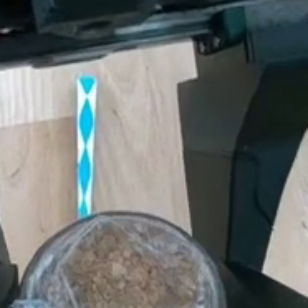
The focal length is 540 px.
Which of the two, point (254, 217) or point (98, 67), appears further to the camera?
point (98, 67)

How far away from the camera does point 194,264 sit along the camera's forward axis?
0.340ft

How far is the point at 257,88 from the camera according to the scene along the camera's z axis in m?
0.12

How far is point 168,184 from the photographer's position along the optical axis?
0.31 meters

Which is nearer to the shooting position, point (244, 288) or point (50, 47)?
point (244, 288)

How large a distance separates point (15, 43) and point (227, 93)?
51 mm

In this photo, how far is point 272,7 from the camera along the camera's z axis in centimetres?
12.4

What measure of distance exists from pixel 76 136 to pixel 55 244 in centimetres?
21.3

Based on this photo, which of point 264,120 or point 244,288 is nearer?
point 244,288

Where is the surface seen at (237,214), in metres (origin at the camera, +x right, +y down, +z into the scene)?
(0.020, 0.015, 0.134)

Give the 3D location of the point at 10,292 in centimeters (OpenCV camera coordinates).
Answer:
(-2.4, 2.4, 8.8)

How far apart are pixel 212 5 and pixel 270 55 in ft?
0.06

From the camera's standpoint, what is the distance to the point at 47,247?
102mm

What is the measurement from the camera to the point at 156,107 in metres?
0.33

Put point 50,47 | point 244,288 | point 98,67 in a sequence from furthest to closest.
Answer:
point 98,67 → point 50,47 → point 244,288

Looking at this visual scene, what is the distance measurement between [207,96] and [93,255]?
0.06 m

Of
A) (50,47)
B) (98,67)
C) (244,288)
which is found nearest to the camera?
(244,288)

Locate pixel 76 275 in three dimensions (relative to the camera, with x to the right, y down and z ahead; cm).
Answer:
(-1.5, 2.3, 10.0)

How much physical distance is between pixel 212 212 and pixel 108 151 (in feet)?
0.57

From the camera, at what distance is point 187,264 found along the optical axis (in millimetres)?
103

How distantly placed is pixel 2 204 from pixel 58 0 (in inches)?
8.46

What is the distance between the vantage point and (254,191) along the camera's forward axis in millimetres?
133

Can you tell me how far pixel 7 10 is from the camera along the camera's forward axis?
0.12 metres
